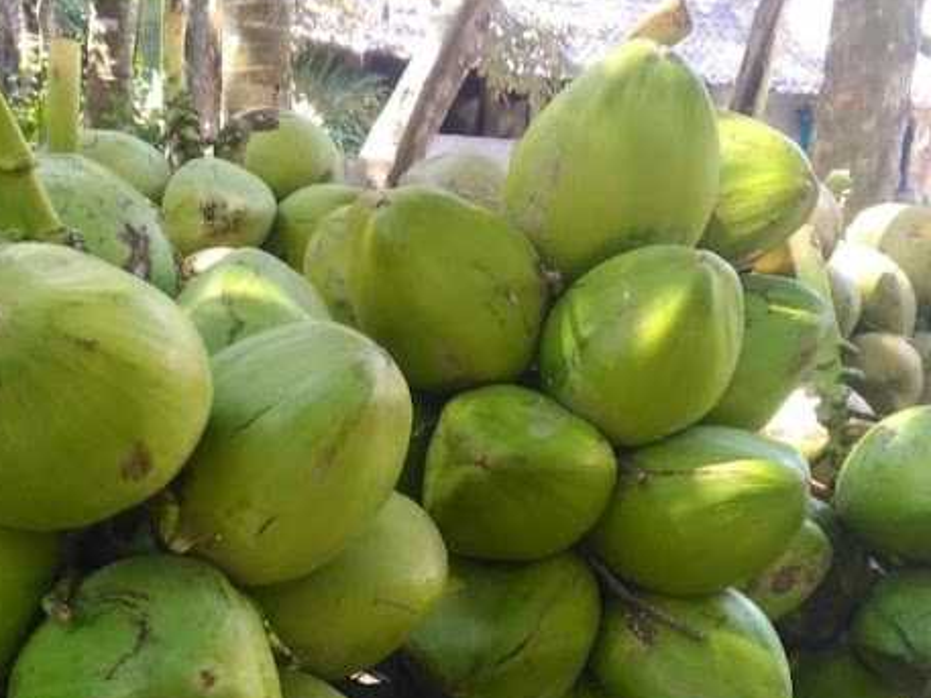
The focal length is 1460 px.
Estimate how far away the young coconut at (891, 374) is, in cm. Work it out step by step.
Opposite edges: (886, 333), (886, 414)
Actual span ≈ 17.1 cm
Span in the image = 414 - 333 = 81 px
Depth = focal length · actual span / span in the image = 1460 · 17.1 / 81 = 308.2 cm
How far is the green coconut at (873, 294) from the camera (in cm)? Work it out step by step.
Opposite edges: (861, 245), (899, 336)
Actual span ≈ 21.4 cm
Span in the image = √((899 - 861)² + (336 - 245)²) = 99 px
Depth = focal length · actual span / span in the image = 1460 · 21.4 / 99 = 315.6 cm
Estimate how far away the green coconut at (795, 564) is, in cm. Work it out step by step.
Opposite edges: (827, 534), (763, 613)
Actual span ≈ 17.0 cm
Span in the image = √((827 - 763)² + (613 - 534)²) = 102 px
Depth = focal length · actual span / span in the image = 1460 · 17.0 / 102 = 243.3 cm
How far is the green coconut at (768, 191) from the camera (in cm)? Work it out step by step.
Opposite edges: (738, 114), (738, 269)
Actual span ≈ 24.9 cm
Span in the image = 269 - 114 = 155 px
Depth = focal length · actual span / span in the image = 1460 · 24.9 / 155 = 234.5 cm
